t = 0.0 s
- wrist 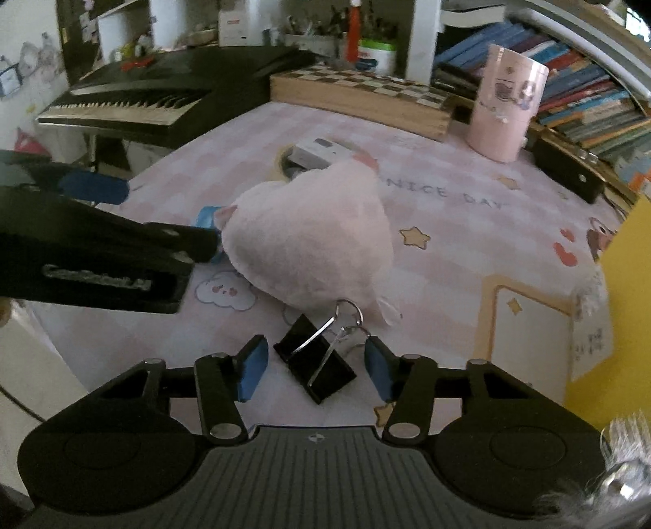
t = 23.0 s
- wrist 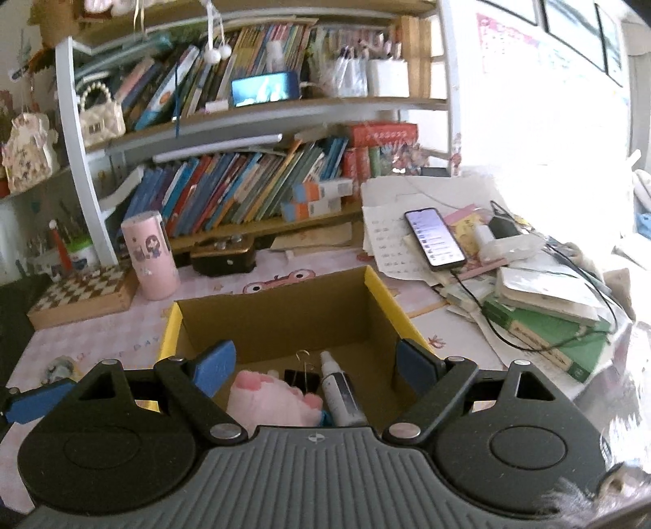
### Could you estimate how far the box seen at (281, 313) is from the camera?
14.6 inches.

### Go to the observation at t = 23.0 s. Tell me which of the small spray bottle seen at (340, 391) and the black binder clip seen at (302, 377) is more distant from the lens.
The black binder clip.

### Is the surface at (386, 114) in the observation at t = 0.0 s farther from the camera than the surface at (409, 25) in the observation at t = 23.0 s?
No.

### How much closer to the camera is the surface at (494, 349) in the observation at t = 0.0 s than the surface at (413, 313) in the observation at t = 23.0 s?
11.5 inches.

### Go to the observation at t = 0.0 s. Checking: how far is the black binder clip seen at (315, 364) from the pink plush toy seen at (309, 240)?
2.5 inches.

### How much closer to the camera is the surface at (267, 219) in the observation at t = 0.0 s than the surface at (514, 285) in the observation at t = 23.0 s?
9.2 inches.

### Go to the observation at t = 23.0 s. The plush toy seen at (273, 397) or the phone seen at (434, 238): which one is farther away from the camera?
The phone.

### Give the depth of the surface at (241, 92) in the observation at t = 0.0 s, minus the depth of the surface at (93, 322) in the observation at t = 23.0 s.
-3.6 inches.

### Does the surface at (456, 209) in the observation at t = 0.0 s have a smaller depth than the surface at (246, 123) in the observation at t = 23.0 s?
Yes.

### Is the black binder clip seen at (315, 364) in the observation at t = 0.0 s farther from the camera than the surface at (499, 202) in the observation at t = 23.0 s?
No.

